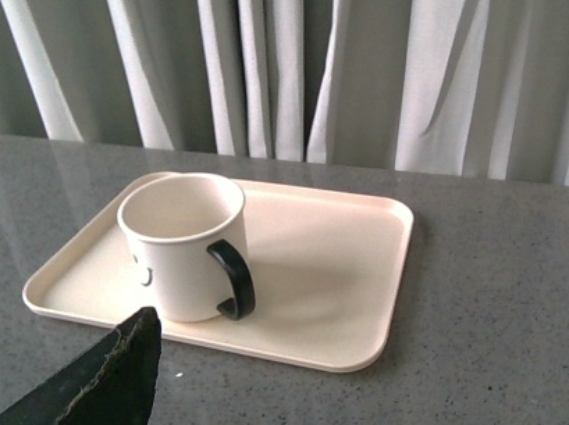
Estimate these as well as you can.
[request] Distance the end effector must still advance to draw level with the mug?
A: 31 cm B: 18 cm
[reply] A: 31 cm
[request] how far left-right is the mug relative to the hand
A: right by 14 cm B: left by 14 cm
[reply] B: left by 14 cm
